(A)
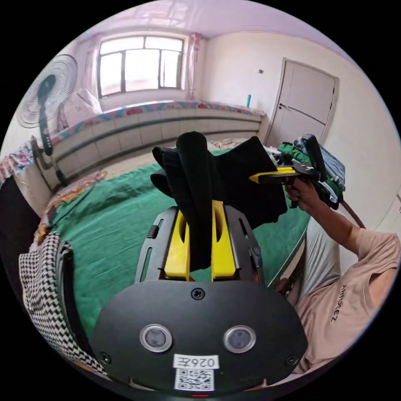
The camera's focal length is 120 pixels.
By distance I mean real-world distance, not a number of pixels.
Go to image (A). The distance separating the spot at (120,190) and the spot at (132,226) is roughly 0.24 m.
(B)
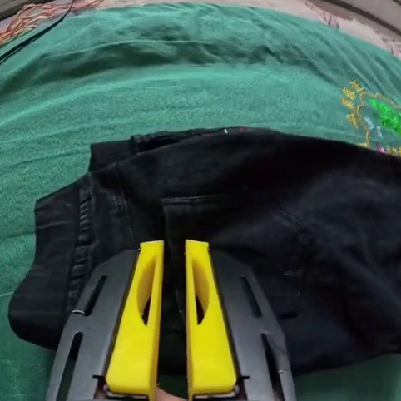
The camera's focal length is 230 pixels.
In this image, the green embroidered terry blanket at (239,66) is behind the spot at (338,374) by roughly 0.18 m.
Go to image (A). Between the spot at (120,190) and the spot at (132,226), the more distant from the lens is the spot at (120,190).
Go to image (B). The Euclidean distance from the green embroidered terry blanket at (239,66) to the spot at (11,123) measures 0.36 m.
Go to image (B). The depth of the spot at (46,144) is 0.25 m.
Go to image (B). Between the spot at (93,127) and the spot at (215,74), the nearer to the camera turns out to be the spot at (93,127).
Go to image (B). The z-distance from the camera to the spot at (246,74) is 0.35 m.
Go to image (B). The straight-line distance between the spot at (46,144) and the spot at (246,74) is 0.31 m.
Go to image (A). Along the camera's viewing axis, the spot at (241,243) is 0.08 m out.
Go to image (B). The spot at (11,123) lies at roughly 0.26 m from the camera.
